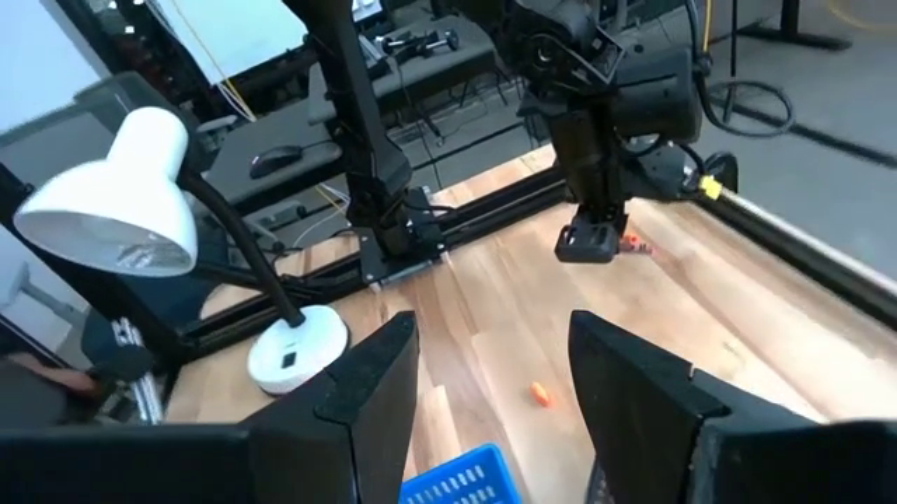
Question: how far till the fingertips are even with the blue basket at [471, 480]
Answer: I'd say 0.168 m.

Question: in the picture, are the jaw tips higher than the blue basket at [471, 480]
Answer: Yes.

